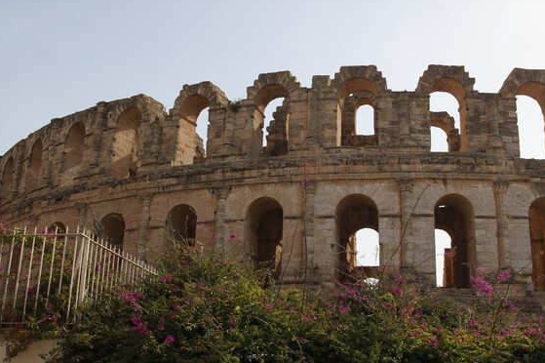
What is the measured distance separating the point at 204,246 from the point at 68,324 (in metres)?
8.09

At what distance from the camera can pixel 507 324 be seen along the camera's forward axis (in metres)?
12.0

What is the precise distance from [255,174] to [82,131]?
698cm

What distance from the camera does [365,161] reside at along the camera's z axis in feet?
56.3

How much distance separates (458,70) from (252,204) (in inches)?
243

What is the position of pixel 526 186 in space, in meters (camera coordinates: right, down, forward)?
(5.99, 0.14, 17.00)

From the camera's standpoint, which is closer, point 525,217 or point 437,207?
point 525,217

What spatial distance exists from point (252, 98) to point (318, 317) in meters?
9.70

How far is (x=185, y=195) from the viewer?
60.5ft

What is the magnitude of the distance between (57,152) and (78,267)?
514 inches

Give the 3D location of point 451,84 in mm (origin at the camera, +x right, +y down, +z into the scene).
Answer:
(4562, -2463, 18397)

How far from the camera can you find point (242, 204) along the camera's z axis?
58.3ft

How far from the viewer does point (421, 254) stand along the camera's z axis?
16343mm

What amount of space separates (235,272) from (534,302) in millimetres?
7658

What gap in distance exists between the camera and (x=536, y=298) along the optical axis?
15.8 metres

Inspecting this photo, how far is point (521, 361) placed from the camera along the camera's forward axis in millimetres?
9367

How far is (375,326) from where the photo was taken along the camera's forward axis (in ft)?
31.5

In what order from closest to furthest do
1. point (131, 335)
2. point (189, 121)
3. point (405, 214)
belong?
point (131, 335)
point (405, 214)
point (189, 121)

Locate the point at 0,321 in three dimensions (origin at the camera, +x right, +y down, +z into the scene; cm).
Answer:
(-332, 171, 946)

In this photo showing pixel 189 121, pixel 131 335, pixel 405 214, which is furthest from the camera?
pixel 189 121

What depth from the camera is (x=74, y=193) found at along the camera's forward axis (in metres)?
20.4

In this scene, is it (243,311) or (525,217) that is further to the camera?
(525,217)
